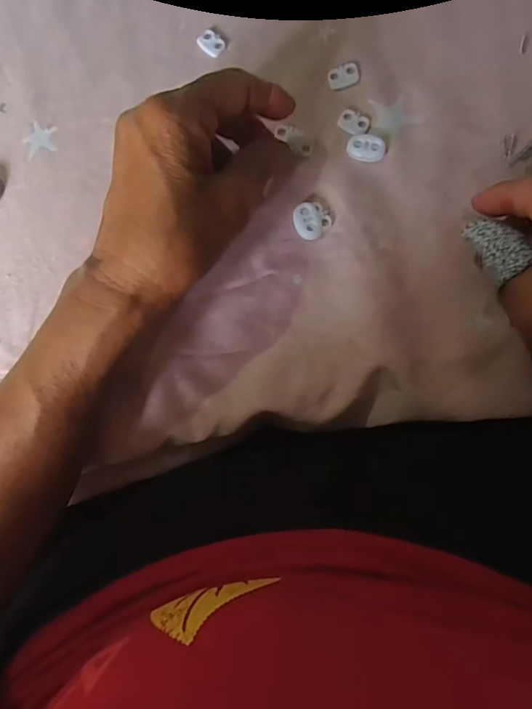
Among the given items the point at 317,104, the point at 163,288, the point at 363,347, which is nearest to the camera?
the point at 163,288

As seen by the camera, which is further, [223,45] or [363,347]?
[223,45]

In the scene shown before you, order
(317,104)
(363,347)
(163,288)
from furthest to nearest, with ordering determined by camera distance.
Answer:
1. (317,104)
2. (363,347)
3. (163,288)

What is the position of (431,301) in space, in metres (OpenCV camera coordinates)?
(0.093, -0.030, 0.259)

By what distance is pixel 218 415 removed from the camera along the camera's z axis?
0.261 metres

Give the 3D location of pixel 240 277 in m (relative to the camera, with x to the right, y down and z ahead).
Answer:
(-0.015, -0.046, 0.273)

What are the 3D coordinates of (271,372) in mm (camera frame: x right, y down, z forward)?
(3, 10, 260)

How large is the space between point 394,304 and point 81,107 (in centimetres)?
23.3

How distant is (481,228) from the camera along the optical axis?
0.232m

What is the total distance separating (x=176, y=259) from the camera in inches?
8.10

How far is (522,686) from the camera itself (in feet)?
0.485

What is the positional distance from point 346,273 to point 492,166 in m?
0.106

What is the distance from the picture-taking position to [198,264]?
0.702 ft

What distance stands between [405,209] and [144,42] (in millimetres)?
200

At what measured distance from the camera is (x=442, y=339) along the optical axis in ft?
0.838

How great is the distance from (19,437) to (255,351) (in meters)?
0.128

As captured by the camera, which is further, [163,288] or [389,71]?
[389,71]

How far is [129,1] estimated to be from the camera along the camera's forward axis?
302 mm

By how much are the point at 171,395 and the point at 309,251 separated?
4.58 inches

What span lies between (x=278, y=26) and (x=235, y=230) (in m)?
0.165

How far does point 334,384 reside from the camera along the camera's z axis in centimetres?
26.1

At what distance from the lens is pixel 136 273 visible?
0.205 meters

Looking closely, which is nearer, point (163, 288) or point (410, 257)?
point (163, 288)
